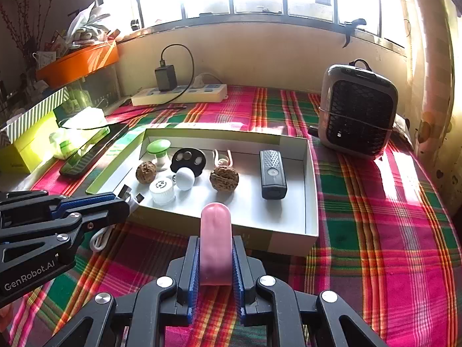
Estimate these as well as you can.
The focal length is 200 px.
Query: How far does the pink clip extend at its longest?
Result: around 47 mm
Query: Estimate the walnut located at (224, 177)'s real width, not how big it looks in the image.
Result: around 31 mm
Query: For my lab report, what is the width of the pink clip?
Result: around 17 mm
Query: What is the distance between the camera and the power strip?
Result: around 423 mm
